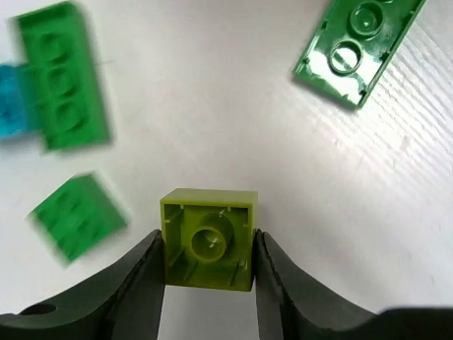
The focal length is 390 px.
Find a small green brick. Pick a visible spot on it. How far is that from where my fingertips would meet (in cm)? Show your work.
Where the fingertips would meet: pixel (211, 241), depth ≈ 14.9 cm
Small green brick: pixel (53, 32), depth ≈ 17.3 cm
Forward = object depth - fingertip depth = 17.3 - 14.9 = 2.4 cm
Right of the fingertips ≈ -7.3 cm
Down from the fingertips ≈ -9.2 cm
Straight-line distance = √(forward² + right² + down²) = √(2.4² + (-7.3)² + (-9.2)²) = 12.0 cm
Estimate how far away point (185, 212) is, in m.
0.139
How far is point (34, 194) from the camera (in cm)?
20.2
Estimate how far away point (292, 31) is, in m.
0.164
